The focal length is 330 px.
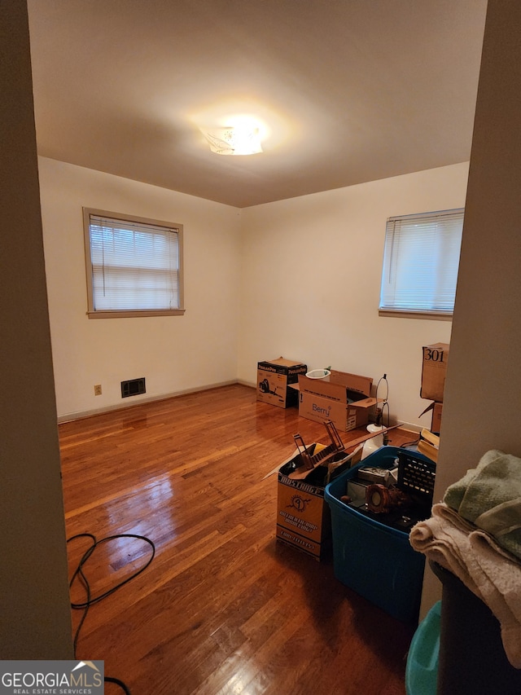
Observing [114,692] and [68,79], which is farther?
[68,79]

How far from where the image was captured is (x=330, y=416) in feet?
11.2

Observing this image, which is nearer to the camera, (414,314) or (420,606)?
(420,606)

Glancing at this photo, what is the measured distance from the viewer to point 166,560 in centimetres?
165

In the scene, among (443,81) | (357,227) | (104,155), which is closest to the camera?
(443,81)

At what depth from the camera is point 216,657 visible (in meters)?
1.20

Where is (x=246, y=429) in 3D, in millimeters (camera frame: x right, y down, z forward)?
(-142, 818, 3268)

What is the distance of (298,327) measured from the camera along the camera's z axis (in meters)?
4.20

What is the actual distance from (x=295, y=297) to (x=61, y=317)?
2.61 m

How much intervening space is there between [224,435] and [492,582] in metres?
2.70

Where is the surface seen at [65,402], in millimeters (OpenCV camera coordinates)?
(-1975, 561, 3328)

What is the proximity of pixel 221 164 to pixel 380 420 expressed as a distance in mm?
2936

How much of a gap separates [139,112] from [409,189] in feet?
7.93

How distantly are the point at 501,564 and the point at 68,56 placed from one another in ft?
8.16

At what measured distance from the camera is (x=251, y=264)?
4.66 m

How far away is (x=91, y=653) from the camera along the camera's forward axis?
121 centimetres

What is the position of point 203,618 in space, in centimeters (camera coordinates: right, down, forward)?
(-23, 111, 135)

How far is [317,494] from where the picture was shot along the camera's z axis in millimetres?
1614

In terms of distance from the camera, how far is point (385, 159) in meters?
2.76

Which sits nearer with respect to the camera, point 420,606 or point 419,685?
point 419,685

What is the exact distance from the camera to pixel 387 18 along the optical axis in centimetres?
137

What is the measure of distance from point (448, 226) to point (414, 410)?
175 centimetres

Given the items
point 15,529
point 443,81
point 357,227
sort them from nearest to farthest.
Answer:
point 15,529 < point 443,81 < point 357,227
